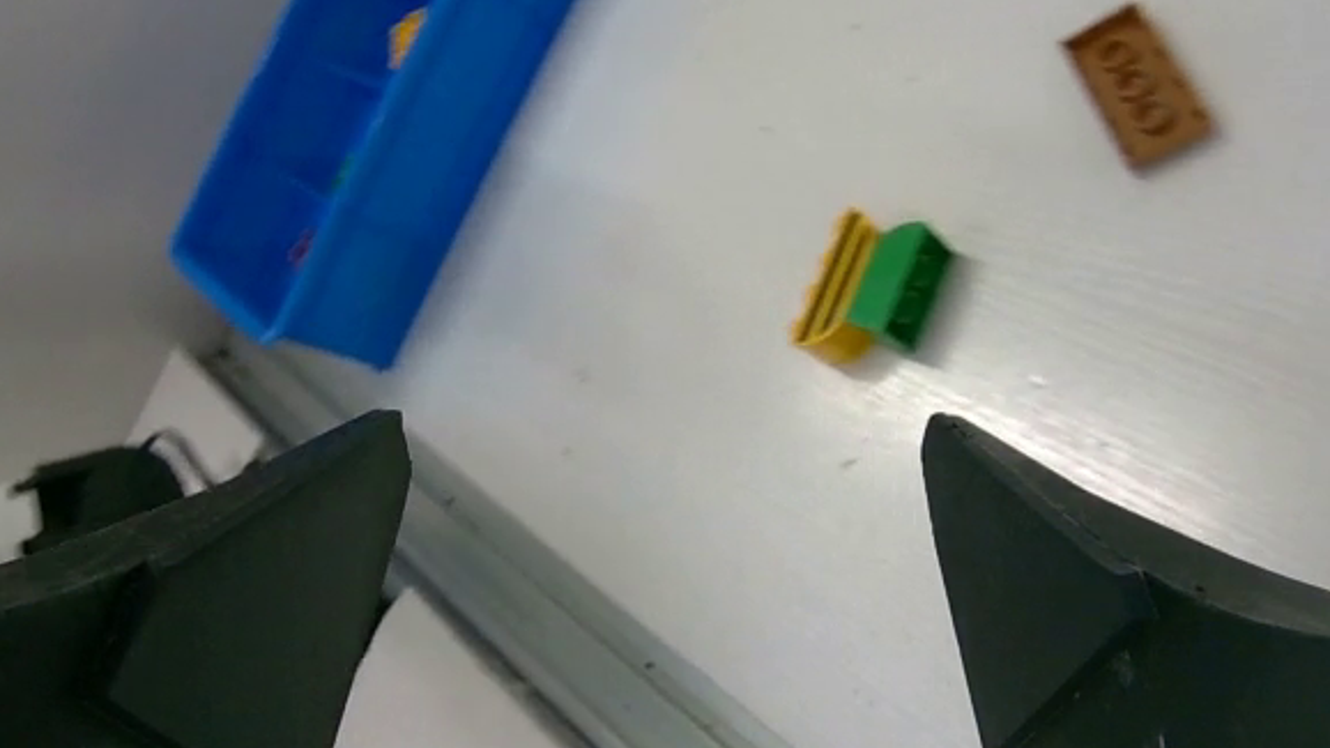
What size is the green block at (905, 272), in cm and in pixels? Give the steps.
Physical span ≈ 4.6 cm
Endpoints: (879, 335), (924, 227)
Apparent span = √((924 − 879)² + (335 − 227)²) = 117 px
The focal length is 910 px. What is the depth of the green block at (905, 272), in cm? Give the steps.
Distance from the camera = focal length × physical span / apparent span = 910 × 4.6 / 117 = 35.8 cm
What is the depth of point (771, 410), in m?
0.406
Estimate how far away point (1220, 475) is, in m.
0.295
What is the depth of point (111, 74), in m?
0.668
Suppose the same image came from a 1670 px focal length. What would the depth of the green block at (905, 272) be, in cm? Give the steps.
Distance from the camera = focal length × physical span / apparent span = 1670 × 4.6 / 117 = 65.7 cm
